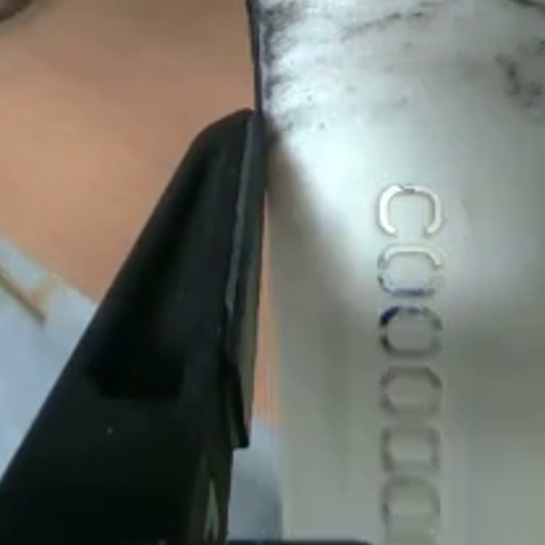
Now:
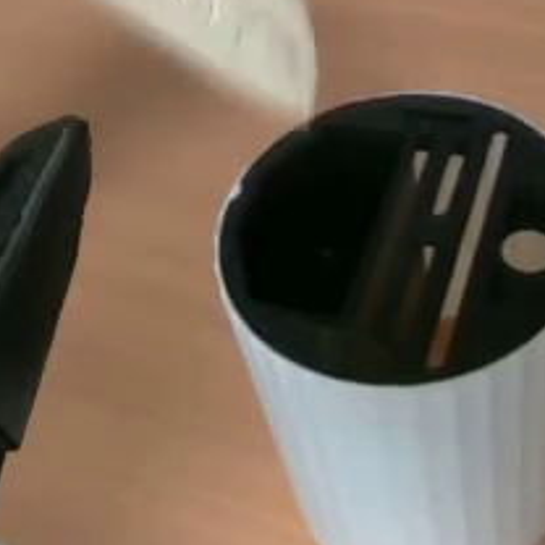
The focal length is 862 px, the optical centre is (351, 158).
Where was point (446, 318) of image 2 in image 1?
out of view
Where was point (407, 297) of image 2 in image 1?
out of view
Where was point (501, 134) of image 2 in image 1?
out of view
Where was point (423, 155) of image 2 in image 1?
out of view
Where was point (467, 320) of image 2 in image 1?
out of view
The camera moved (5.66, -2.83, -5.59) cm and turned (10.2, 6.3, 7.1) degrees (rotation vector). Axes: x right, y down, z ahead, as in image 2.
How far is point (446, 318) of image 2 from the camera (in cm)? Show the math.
Same point in image 1: out of view, so can't triangulate
Estimated depth ≈ 31.1 cm
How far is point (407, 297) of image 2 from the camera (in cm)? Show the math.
Same point in image 1: out of view, so can't triangulate
Estimated depth ≈ 32.0 cm
